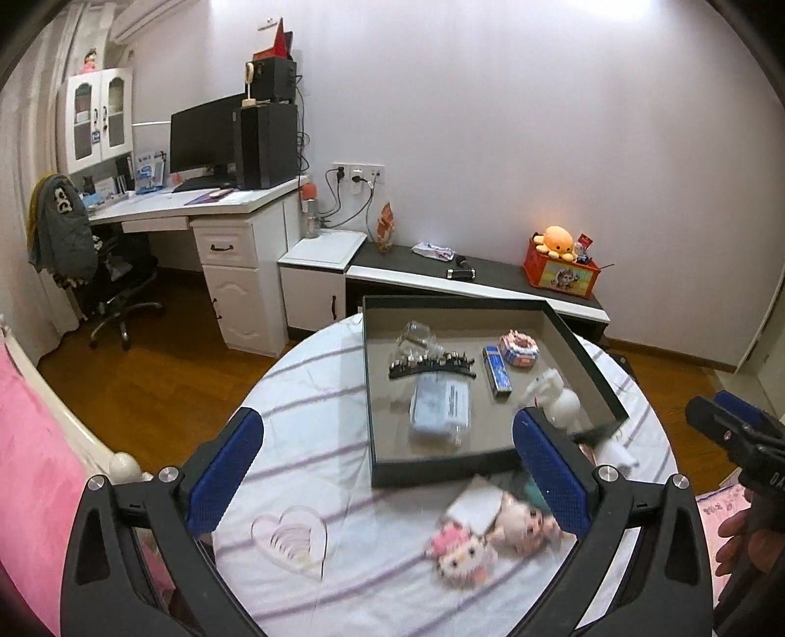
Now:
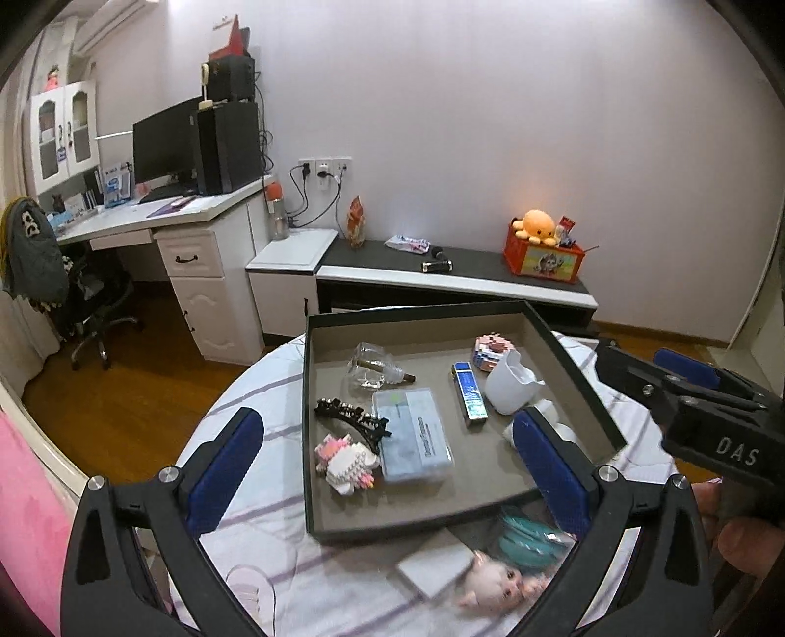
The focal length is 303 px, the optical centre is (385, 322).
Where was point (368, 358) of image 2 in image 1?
[416, 335]
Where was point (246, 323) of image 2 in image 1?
[273, 315]
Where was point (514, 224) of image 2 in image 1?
[535, 239]
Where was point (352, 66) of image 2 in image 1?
[389, 77]
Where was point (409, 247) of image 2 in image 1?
[435, 254]
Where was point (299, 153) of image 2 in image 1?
[334, 157]
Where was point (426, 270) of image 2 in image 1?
[450, 276]
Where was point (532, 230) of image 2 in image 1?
[552, 245]
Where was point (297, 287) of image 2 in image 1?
[326, 284]
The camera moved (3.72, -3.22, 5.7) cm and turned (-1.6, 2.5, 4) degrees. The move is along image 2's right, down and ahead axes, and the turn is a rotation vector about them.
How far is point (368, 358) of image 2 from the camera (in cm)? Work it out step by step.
In image 1: (416, 335)
Lens distortion: small
Corrected for the turn = (416, 335) rotated by (1.6, -2.5, -4) degrees = (403, 325)
Shift in x = 403 - 368 = 35 px
Pixels from centre = 403 - 385 = 18 px
Depth = (focal length * move right - pixels from centre * move ahead) / shift = (303 * 3.72 - 18 * 5.7) / 35 = (1127.16 - 102.6) / 35 = 1024.56 / 35 = 29.3 cm
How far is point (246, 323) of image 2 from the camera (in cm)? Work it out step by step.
In image 1: (273, 315)
Lens distortion: too large to triangulate
Depth by eye: about 115.2 cm
